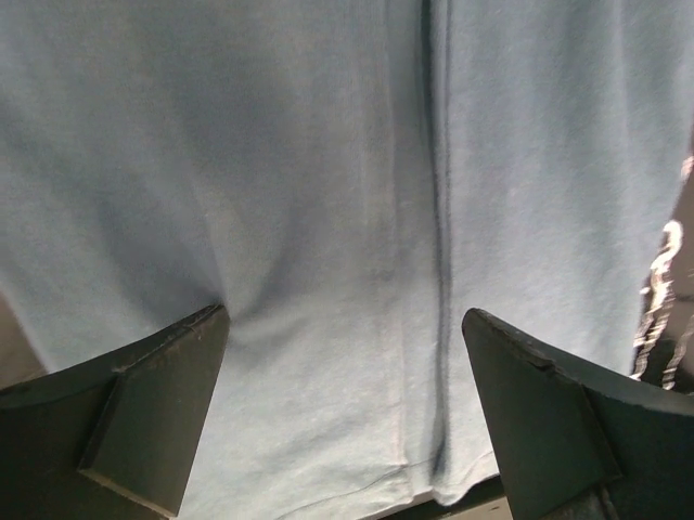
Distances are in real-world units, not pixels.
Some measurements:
Input: How far off is the spot at [450, 148] from the spot at [502, 163]? Use a full sentence.
Output: The 3D distance between the spot at [502, 163] and the spot at [450, 148] comes to 0.8 inches.
Input: Which one is closer up, the spot at [359, 60] or the spot at [437, 377]? Use a full sentence.
Output: Between the spot at [359, 60] and the spot at [437, 377], the one closer to the camera is the spot at [359, 60].
Input: Along the viewing direction, how far away is the spot at [502, 163]? Use a full sentence.
Output: Along the camera's viewing axis, the spot at [502, 163] is 5.9 inches out.
Input: Tell me the distance from the viewpoint to the spot at [301, 181]. Use a full sentence.
Output: The spot at [301, 181] appears at a camera distance of 5.4 inches.
